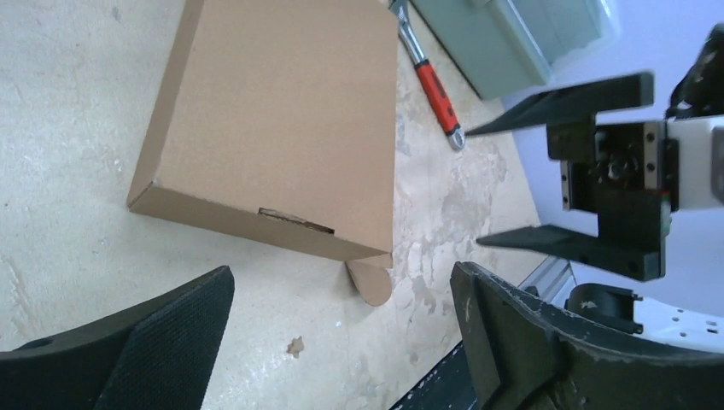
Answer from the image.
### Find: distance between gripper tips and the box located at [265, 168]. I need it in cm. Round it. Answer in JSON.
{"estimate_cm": 12}

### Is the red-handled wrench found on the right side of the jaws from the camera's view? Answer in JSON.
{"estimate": true}

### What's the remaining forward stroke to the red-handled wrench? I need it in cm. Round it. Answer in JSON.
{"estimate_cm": 37}

